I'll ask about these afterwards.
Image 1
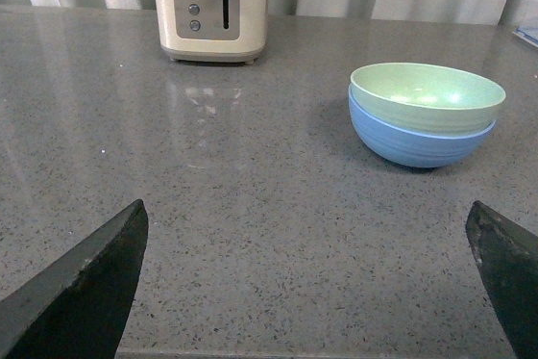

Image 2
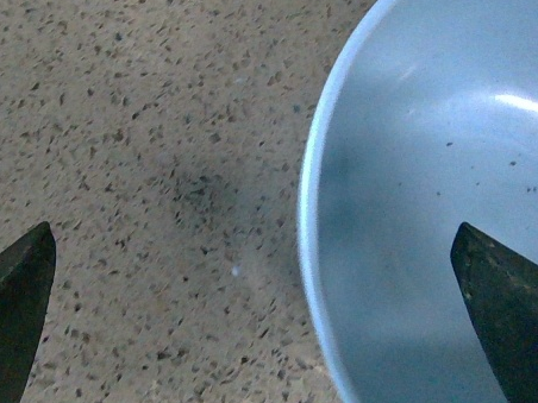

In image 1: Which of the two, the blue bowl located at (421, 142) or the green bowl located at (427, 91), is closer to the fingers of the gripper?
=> The blue bowl
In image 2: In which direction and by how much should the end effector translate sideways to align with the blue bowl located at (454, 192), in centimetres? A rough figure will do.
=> 7 centimeters right
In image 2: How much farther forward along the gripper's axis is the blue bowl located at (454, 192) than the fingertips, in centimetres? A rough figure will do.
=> 4 centimeters
